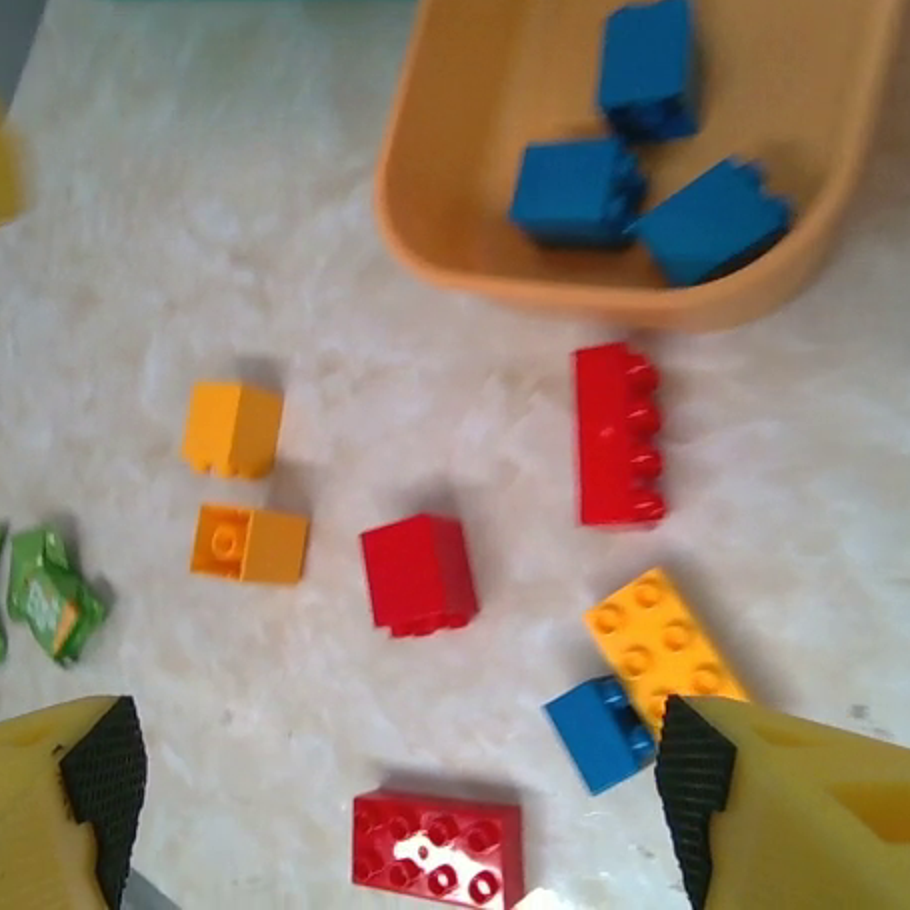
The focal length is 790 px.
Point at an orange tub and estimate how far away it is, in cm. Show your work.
Position in the image: (795, 29)
Edges: (387, 140), (869, 140)
Apparent size = 869 - 387 = 482 px
Physical size ≈ 16.0 cm
Depth = focal length · physical size / apparent size = 790 · 16.0 / 482 = 26.2 cm
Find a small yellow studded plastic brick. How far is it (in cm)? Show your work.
Position in the image: (659, 649)
Edges: (622, 684), (702, 631)
Apparent size = √((702 - 622)² + (684 - 631)²) = 96 px
Physical size ≈ 3.2 cm
Depth = focal length · physical size / apparent size = 790 · 3.2 / 96 = 26.3 cm
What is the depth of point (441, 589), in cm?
29.1
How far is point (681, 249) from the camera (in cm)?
26.5
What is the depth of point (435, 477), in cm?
33.7
